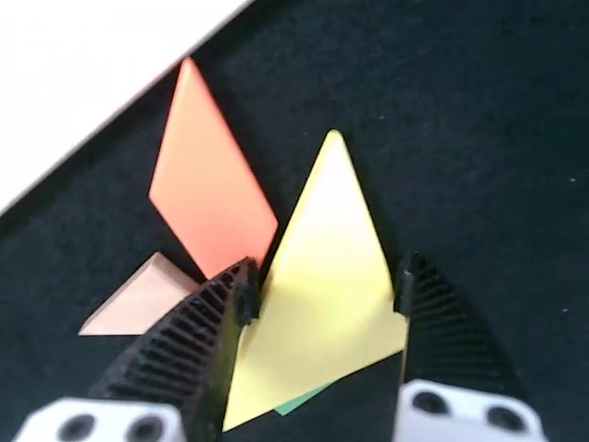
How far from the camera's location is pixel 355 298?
128mm

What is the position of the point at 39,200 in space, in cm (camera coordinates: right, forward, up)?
(-7.0, 11.7, 0.4)

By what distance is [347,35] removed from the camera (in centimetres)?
10.2

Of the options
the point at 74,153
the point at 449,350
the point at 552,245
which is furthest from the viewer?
the point at 552,245

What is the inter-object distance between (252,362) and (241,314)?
2.6cm

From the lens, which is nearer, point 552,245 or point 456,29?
point 456,29

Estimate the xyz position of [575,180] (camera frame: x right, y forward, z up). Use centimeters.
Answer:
(8.3, 12.2, 1.0)

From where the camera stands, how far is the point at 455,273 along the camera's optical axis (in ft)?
0.440

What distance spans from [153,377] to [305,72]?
0.078 metres

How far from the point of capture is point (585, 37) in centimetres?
10.4

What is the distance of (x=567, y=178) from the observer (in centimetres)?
12.1

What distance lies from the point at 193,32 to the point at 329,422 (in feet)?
0.474

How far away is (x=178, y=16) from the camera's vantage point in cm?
9.6

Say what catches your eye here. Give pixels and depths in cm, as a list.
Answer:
- orange parallelogram (207, 189): 11.2 cm
- tan triangle (138, 302): 12.7 cm
- yellow triangle (322, 268): 12.3 cm

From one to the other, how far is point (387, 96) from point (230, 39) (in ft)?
0.138

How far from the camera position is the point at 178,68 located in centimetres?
10.4

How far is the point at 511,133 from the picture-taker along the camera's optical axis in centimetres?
11.5
